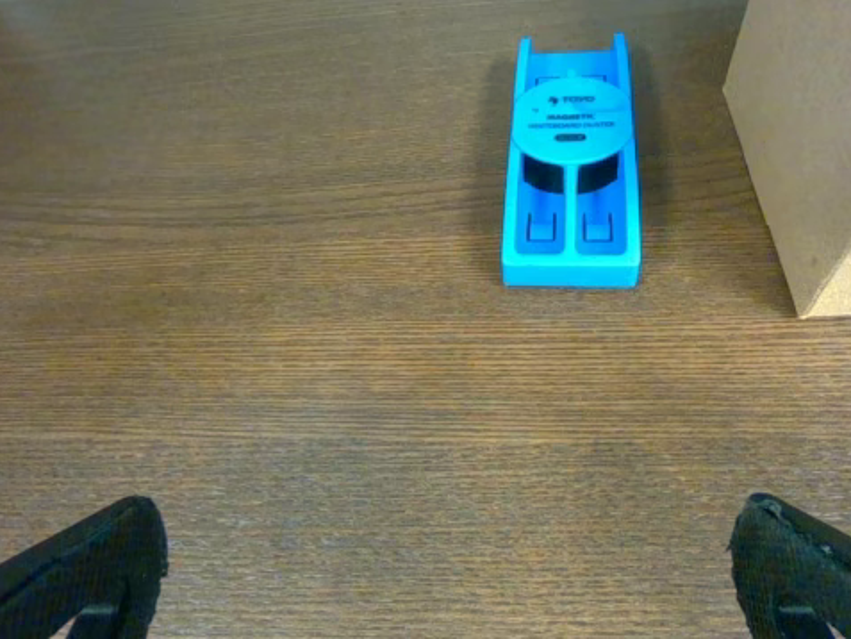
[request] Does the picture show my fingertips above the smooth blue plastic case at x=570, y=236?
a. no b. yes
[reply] a
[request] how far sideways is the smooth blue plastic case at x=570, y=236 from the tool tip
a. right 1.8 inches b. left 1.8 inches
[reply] a
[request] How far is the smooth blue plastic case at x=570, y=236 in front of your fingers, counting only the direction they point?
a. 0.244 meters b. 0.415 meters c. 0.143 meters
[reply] c
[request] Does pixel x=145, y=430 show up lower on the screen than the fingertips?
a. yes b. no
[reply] b
